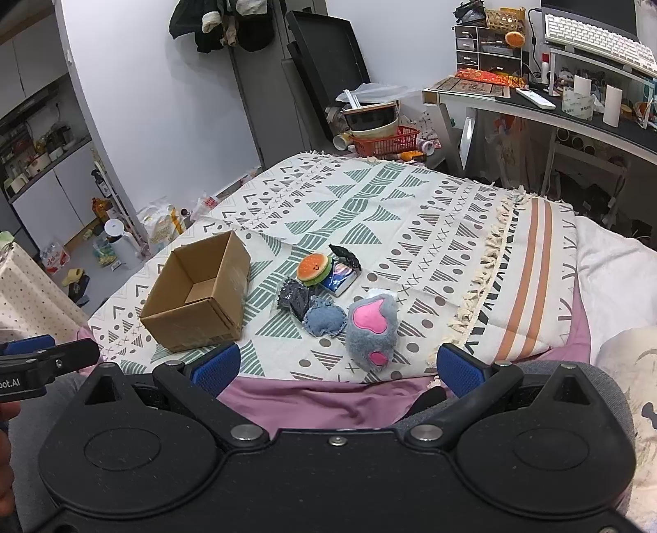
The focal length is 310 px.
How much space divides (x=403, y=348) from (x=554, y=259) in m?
0.312

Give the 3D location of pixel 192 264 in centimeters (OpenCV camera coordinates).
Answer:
(-29.7, -1.1, 58.1)

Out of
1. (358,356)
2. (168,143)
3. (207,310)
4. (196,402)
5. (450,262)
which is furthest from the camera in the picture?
(168,143)

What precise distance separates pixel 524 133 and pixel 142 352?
1158 mm

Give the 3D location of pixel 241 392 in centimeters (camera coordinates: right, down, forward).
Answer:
(-13.1, 16.8, 38.1)

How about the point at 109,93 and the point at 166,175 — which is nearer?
the point at 109,93

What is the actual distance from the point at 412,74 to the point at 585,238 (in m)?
0.901

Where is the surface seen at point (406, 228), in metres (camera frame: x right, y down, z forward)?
(0.135, -0.081, 0.586)

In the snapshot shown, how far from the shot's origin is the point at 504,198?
60.6cm

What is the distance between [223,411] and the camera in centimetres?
6.2

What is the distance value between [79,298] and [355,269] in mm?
1809

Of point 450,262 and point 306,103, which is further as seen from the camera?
point 306,103

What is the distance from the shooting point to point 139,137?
1.227m

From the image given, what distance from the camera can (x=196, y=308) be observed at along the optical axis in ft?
1.326

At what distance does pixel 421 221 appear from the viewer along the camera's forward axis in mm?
594

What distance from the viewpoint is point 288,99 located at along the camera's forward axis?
1.462 metres

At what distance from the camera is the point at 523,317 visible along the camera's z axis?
377mm

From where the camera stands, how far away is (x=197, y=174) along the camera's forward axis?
159.1cm

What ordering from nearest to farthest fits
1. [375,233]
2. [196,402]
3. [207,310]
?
[196,402]
[207,310]
[375,233]

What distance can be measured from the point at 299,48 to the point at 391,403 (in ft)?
3.467

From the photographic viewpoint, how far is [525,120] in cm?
74.2

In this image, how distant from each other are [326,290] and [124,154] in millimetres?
1407

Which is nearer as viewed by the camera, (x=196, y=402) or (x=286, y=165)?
(x=196, y=402)
